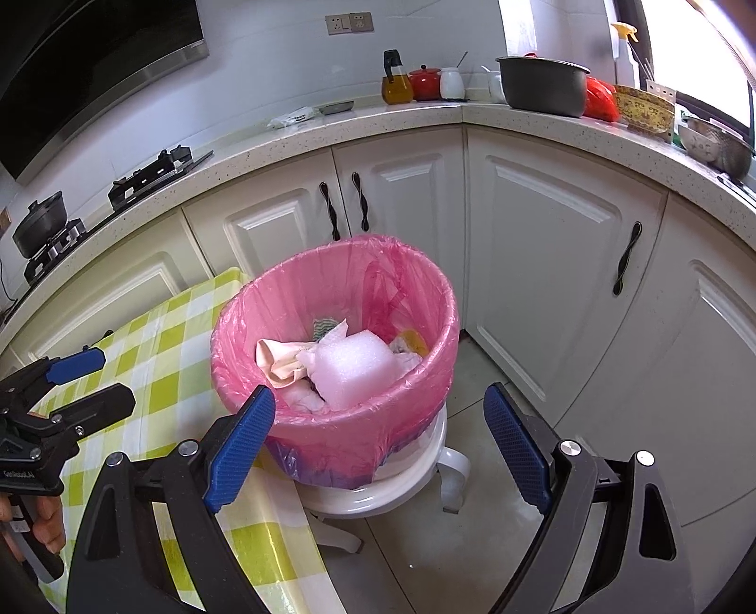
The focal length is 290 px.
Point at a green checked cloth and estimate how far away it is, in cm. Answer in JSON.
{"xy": [158, 354], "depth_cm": 35.6}
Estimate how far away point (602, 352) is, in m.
0.43
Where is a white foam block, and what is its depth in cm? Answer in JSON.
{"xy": [358, 367], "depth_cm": 26.5}
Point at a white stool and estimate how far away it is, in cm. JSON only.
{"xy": [410, 467], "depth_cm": 33.7}
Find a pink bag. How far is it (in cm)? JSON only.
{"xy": [376, 282], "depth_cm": 36.5}
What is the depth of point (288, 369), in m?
0.32
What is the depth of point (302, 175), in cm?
47.4
